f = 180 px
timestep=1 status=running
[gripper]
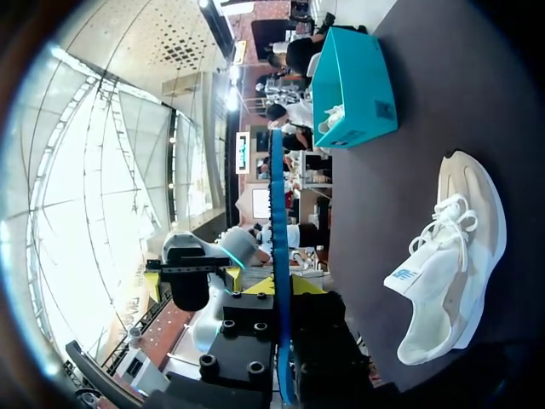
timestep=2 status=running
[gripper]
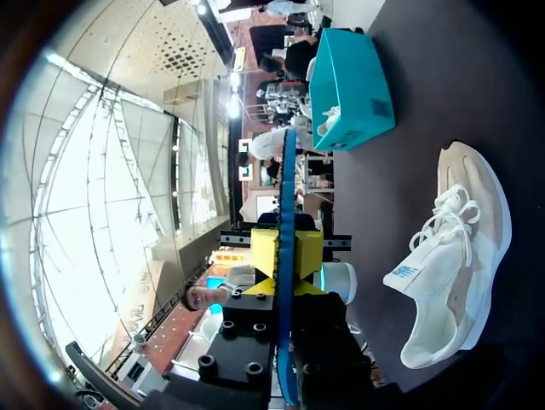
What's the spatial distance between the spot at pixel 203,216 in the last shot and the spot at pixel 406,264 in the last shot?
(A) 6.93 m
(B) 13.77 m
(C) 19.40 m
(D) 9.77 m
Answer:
(A)
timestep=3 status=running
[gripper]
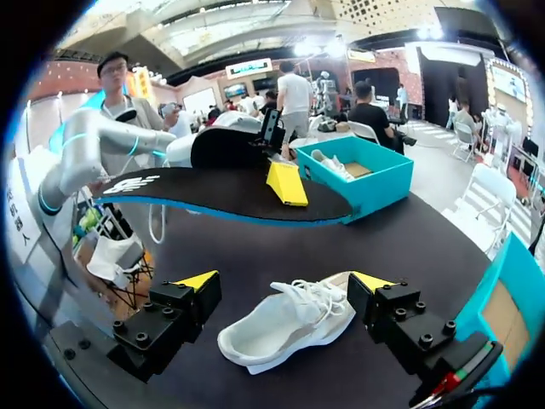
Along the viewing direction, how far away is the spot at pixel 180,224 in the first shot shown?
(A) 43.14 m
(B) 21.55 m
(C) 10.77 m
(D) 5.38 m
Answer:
(D)
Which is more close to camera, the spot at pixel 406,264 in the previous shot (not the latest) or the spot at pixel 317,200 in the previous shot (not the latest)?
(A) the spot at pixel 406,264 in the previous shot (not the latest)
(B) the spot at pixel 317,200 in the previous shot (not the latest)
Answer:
(A)
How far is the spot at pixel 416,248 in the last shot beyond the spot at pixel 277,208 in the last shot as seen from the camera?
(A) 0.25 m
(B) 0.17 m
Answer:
(A)
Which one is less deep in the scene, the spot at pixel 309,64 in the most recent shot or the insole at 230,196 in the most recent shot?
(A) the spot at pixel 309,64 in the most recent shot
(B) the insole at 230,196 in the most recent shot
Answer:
(B)
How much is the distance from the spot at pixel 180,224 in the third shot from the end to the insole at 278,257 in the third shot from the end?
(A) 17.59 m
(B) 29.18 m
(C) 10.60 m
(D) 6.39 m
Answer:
(D)
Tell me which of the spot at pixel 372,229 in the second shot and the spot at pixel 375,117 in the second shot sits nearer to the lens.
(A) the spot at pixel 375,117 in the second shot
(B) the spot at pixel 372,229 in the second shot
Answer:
(A)
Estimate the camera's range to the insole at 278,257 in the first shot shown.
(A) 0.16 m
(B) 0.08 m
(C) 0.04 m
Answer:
(B)
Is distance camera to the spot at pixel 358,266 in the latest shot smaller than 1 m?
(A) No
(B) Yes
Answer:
(B)
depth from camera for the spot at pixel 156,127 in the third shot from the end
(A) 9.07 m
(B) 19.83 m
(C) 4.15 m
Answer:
(C)
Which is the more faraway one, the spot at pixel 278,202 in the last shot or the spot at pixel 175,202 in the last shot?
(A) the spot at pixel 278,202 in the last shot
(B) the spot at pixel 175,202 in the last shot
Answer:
(A)
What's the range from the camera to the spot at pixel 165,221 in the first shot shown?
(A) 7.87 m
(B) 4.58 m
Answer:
(B)
